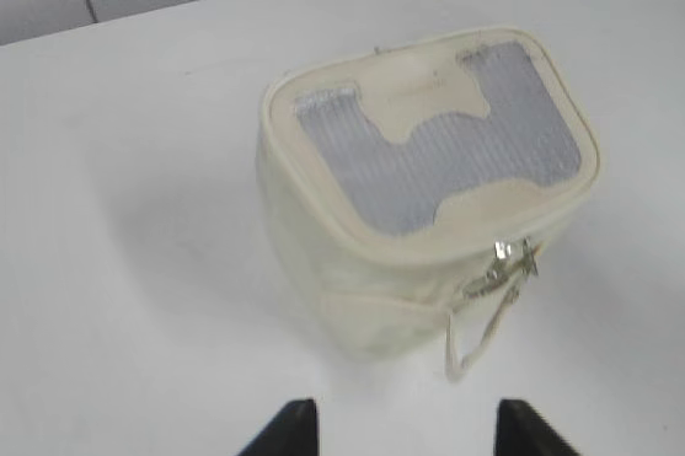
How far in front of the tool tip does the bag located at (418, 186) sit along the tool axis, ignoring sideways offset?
~231 mm
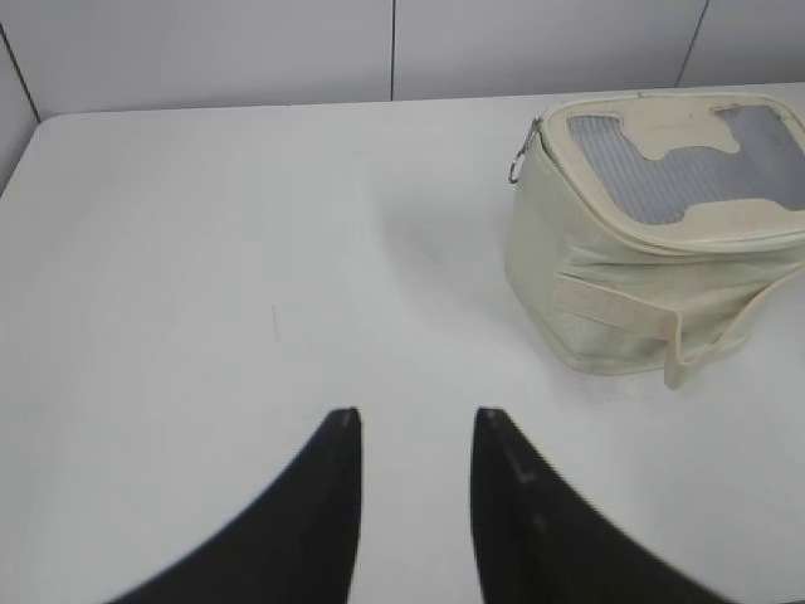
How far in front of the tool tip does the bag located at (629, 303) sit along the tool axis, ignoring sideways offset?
~260 mm
